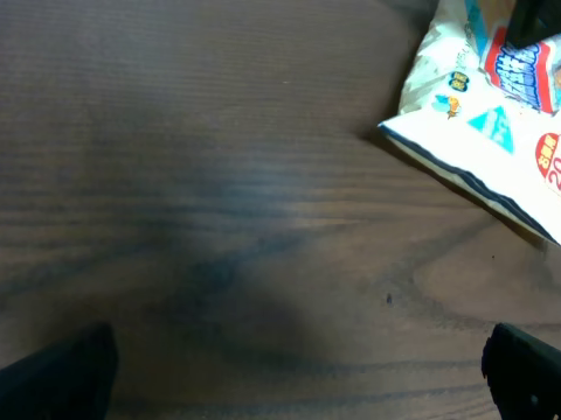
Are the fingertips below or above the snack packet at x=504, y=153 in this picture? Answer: Below.
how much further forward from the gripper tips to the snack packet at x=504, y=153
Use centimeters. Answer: ~13.5 cm.
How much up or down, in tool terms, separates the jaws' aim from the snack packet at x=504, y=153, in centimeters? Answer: Up 0.8 cm.
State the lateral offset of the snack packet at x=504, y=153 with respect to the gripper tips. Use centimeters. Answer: Right 11.7 cm.
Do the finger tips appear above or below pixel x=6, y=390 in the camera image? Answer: Above.
